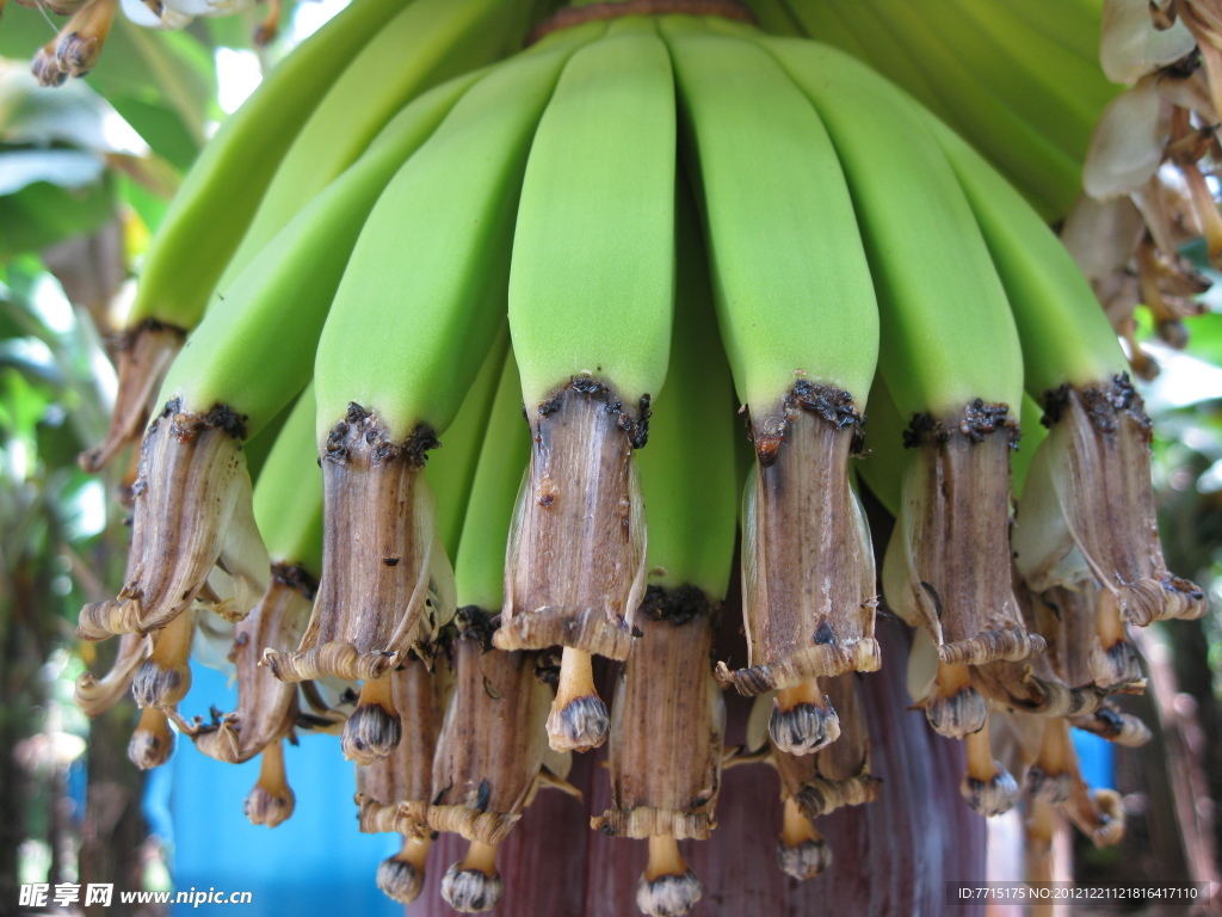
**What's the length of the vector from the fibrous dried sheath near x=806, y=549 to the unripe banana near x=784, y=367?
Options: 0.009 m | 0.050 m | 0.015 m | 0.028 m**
0.028 m

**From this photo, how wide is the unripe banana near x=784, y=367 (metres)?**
0.022 m

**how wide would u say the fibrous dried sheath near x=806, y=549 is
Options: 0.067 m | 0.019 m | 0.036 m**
0.019 m

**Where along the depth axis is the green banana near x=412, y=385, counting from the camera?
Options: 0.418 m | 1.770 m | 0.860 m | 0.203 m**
0.203 m

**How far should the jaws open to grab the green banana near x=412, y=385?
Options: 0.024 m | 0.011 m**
0.024 m

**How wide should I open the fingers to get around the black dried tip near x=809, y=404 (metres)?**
0.016 m

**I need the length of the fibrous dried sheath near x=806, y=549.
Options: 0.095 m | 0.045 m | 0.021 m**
0.045 m

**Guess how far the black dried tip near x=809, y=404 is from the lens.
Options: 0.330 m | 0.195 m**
0.195 m

